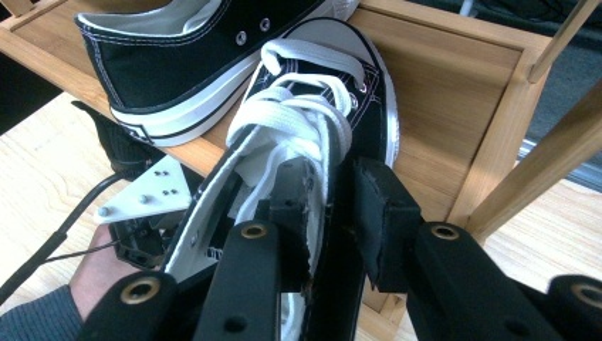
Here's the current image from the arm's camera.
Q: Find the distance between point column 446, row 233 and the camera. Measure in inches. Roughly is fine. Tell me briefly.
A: Around 3 inches.
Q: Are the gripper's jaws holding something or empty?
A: Holding a shoe
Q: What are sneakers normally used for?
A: Wearing on the feet
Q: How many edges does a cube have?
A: A cube has twelve edges.
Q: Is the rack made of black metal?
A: No, the rack looks like light brown wood.
